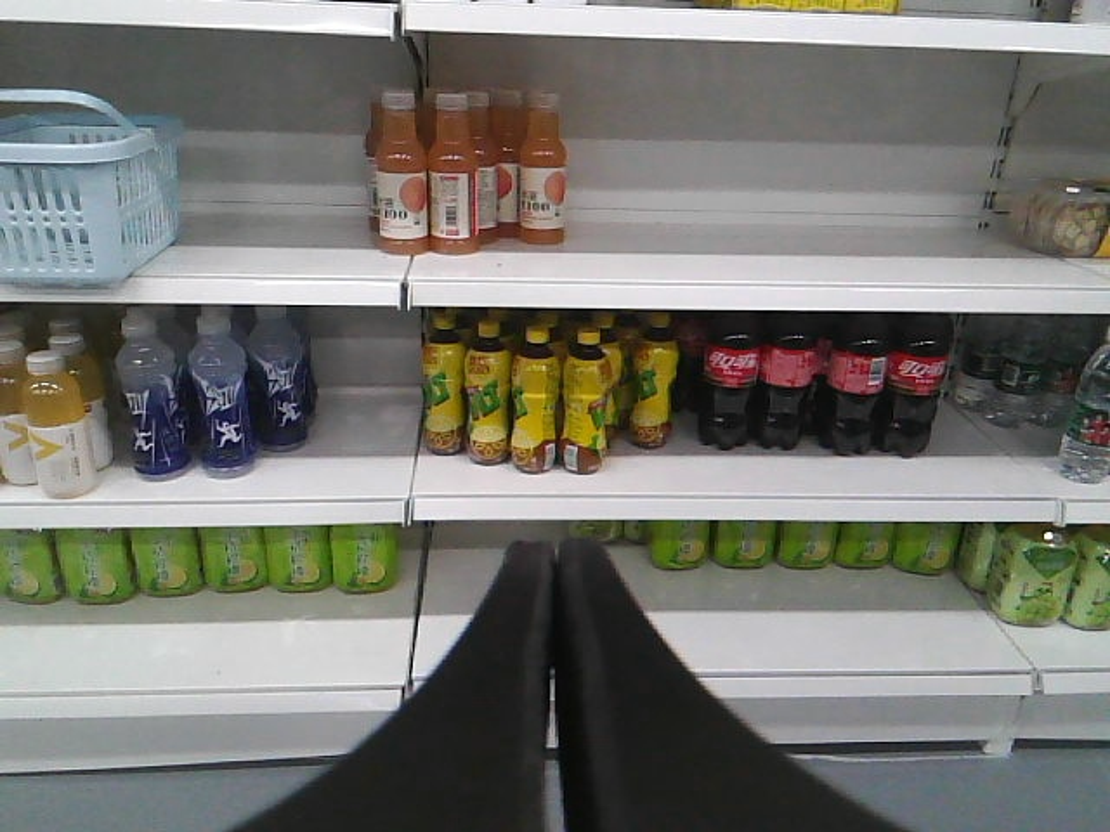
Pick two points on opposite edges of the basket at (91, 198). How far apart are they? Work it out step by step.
Physical size ≈ 19.9 cm
Opposite edges: (91, 96), (91, 286)
Apparent size = 286 − 96 = 190 px
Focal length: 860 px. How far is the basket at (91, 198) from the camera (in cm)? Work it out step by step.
Depth = focal length × physical size ÷ apparent size = 860 × 19.9 ÷ 190 = 90.1 cm
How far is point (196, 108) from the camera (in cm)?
125.5
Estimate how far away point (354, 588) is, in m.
1.352
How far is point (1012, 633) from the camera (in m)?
1.313
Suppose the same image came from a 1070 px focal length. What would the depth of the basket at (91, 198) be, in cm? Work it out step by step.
Depth = focal length × physical size ÷ apparent size = 1070 × 19.9 ÷ 190 = 112.1 cm
